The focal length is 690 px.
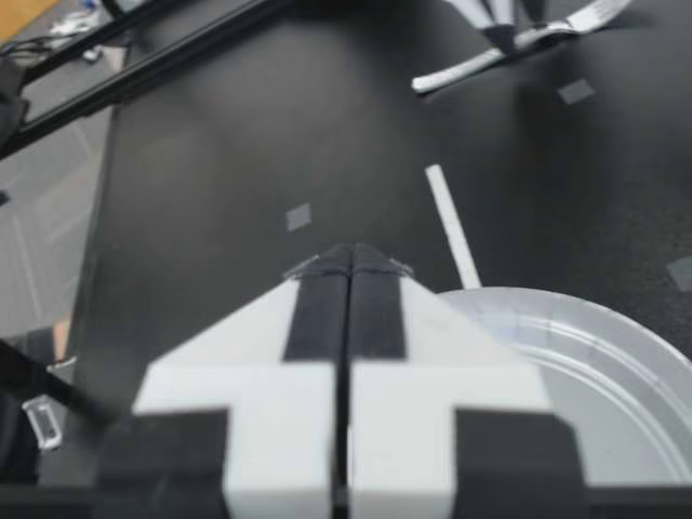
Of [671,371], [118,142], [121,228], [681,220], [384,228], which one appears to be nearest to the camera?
[671,371]

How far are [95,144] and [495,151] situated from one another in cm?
49.1

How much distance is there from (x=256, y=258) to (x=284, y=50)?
0.28 m

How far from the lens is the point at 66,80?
931mm

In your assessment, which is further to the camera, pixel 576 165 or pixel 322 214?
pixel 322 214

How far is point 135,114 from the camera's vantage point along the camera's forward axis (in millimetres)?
759

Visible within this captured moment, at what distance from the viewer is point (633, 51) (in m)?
0.47

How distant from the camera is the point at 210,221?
1.865 ft

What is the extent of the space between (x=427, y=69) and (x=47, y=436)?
0.40m

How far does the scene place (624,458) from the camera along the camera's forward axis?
0.31m

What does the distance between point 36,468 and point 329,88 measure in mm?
386

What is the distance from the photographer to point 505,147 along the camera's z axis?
0.47 m

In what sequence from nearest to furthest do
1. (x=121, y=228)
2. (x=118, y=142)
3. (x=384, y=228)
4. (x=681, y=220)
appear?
(x=681, y=220) < (x=384, y=228) < (x=121, y=228) < (x=118, y=142)

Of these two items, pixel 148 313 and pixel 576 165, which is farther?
pixel 148 313

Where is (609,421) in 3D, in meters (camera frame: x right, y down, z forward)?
(0.124, 0.071, 0.319)

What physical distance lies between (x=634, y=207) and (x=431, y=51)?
0.834ft

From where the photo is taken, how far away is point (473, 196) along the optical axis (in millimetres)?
450

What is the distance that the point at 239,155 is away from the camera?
2.004ft

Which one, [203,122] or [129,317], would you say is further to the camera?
[203,122]

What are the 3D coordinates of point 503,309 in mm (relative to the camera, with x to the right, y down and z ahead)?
(87, 22, 374)

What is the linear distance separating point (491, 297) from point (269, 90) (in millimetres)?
368

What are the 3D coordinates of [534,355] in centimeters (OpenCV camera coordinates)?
(9.9, 4.5, 35.7)

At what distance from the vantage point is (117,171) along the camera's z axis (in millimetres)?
696
